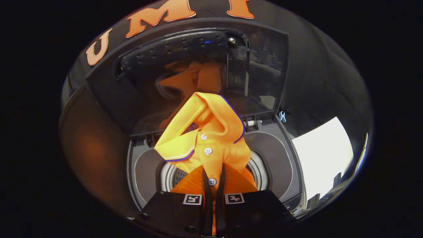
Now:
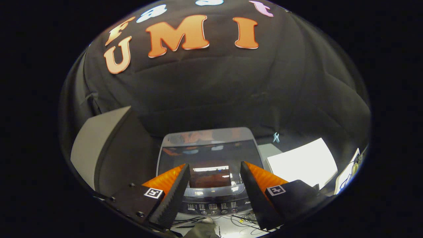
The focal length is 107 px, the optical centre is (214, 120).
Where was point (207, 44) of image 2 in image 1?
[194, 14]
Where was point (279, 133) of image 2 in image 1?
[285, 112]
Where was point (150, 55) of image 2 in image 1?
[127, 36]
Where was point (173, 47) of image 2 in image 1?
[153, 22]
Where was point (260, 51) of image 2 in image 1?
[255, 20]
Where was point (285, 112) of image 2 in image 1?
[290, 88]
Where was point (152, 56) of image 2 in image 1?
[129, 35]
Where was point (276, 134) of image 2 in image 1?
[282, 113]
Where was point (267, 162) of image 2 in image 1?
[292, 144]
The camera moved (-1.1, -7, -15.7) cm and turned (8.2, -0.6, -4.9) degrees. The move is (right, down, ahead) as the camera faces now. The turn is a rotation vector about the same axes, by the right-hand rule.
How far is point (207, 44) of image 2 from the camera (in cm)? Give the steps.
Same point in image 1: (194, 14)
Lens distortion: too large to triangulate
Depth: about 45.5 cm
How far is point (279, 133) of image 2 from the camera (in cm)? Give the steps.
Same point in image 1: (285, 112)
Lens distortion: too large to triangulate
Depth: about 109.5 cm
